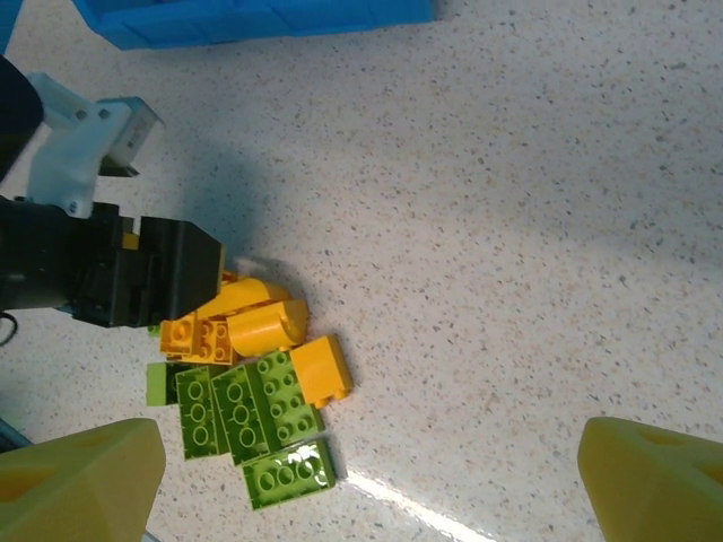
Where should a highlight box go to cover the green brick @ (250,429), left or right?
a) right
b) left
Answer:
b
Hit the green brick @ (250,429) from its right side, as seen in the image: would it move toward the picture's middle?
a) no
b) yes
Answer:
a
